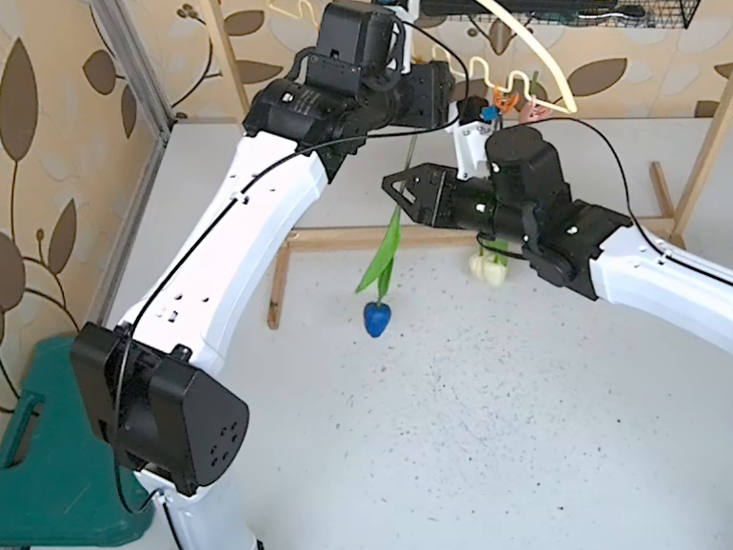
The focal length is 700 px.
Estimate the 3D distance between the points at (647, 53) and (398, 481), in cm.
76.1
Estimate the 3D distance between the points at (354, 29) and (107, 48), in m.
0.708
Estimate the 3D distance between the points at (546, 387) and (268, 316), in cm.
39.3
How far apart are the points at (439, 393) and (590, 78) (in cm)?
58.9
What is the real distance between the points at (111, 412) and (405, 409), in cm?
48.4
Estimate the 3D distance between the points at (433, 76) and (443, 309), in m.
0.416
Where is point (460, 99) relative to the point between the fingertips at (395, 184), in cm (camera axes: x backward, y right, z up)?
4.7, 7.6, 9.4
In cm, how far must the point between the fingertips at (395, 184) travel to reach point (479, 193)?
13.3
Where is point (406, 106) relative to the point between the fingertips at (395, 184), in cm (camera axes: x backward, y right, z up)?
13.3, 2.2, 7.6
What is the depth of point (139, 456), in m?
0.510
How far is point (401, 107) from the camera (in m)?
0.682
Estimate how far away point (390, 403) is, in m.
0.920
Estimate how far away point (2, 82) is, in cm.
84.7
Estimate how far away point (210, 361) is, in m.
0.472
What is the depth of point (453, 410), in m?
0.908
